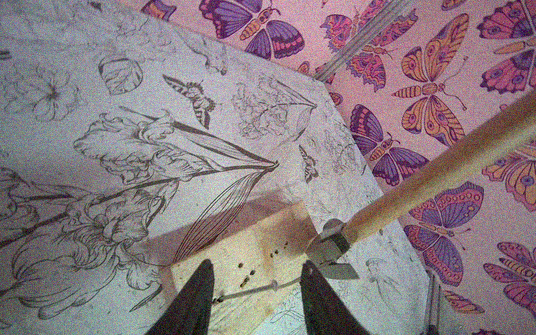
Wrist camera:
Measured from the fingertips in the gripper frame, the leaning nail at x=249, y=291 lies 1 cm to the left, 10 cm down and 5 cm forward.
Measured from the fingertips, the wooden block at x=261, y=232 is 13 cm away.
